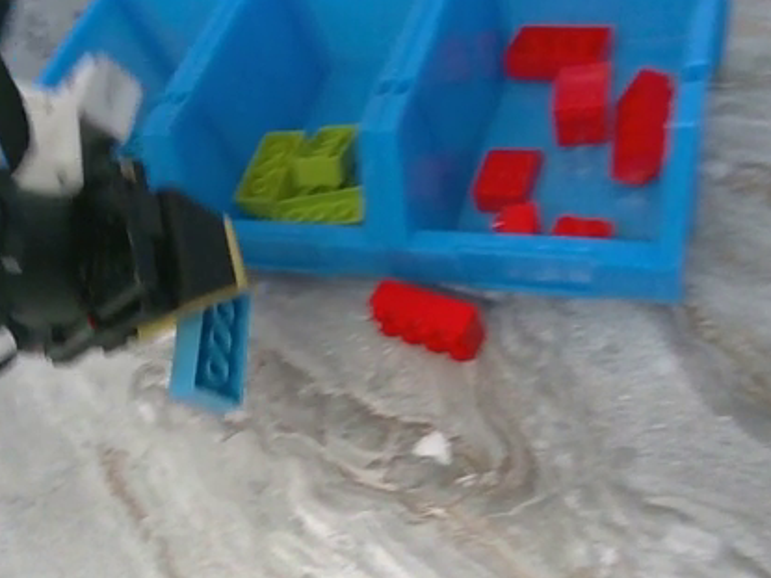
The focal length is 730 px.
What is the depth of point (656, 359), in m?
0.379
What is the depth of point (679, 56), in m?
0.462
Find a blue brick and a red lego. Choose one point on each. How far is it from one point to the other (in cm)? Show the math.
Blue brick: pixel (209, 378), depth ≈ 35.0 cm
Red lego: pixel (431, 320), depth ≈ 40.5 cm
Offset in the image plane ≈ 12.0 cm
Depth offset = 40.5 − 35.0 = 5.5 cm
Straight-line distance = √(offset in the image plane² + depth offset²) = √(12.0² + 5.5²) = 13.2 cm
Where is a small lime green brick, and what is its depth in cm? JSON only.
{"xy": [266, 183], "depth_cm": 50.7}
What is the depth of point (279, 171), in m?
0.507
